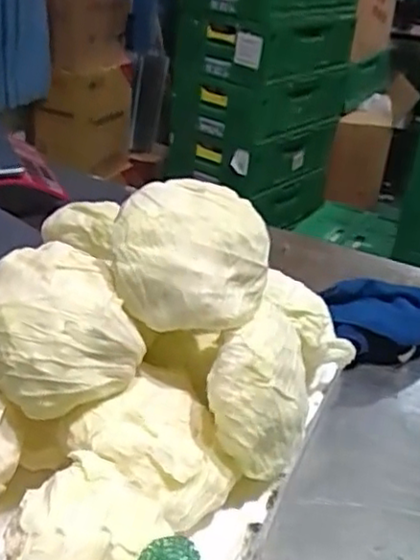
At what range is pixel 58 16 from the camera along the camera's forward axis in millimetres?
2099

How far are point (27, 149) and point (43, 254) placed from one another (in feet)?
2.694

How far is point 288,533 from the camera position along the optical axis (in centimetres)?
69.3

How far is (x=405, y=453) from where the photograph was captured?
0.831m

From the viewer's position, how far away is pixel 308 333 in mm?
791

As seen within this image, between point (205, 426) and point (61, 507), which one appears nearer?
point (61, 507)

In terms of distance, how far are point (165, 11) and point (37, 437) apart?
205.7 cm

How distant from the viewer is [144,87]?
8.397ft

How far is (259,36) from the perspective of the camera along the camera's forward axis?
1967mm

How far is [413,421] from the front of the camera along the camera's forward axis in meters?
0.876

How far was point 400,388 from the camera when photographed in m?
0.915

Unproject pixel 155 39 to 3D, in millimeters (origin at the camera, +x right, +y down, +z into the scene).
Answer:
(-204, -904, 2451)

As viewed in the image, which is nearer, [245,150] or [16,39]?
[16,39]

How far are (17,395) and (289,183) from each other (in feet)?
6.570

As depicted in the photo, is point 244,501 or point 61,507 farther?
point 244,501

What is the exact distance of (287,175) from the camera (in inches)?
96.40

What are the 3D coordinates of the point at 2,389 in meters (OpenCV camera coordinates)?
(-0.192, 0.101, 0.610)

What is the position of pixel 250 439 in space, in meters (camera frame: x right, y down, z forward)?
(0.039, 0.153, 0.642)

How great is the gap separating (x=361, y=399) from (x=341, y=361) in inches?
4.86

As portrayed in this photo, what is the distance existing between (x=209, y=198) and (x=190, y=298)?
0.375ft

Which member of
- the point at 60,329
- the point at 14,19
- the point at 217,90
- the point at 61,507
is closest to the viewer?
the point at 61,507

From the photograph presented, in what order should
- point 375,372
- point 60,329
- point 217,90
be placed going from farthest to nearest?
point 217,90 → point 375,372 → point 60,329

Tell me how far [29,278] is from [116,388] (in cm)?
13.3
